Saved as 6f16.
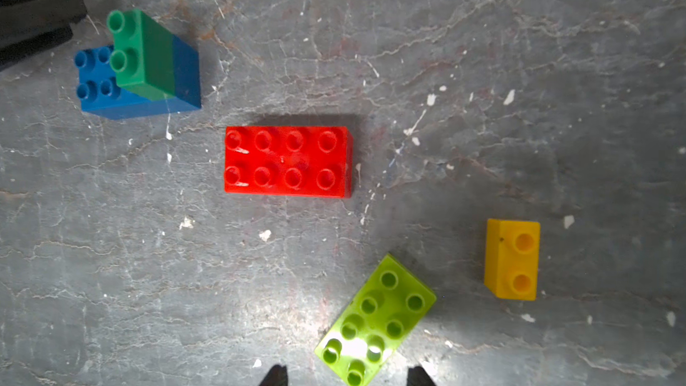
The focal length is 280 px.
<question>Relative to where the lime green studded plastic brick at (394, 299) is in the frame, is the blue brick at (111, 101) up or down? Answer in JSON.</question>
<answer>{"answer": "up"}</answer>
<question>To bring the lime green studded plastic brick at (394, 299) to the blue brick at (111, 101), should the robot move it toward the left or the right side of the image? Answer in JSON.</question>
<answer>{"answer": "left"}</answer>
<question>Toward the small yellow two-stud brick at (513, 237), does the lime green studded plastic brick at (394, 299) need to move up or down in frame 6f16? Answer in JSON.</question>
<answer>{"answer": "up"}</answer>
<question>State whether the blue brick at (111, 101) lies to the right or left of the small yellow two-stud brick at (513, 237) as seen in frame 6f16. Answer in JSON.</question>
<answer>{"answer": "left"}</answer>
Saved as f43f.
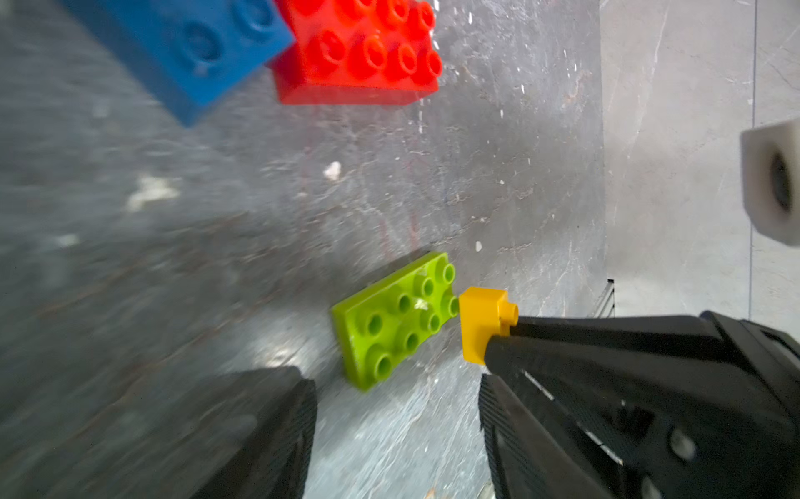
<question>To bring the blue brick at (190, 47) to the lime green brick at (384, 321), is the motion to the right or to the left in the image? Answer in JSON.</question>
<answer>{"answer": "right"}</answer>
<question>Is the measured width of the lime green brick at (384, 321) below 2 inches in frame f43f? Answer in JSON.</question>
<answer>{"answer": true}</answer>
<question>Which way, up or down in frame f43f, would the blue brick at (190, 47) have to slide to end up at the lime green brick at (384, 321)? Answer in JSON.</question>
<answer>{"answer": "down"}</answer>
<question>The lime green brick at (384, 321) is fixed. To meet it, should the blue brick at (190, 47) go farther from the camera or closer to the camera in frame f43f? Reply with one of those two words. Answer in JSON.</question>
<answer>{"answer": "farther"}</answer>
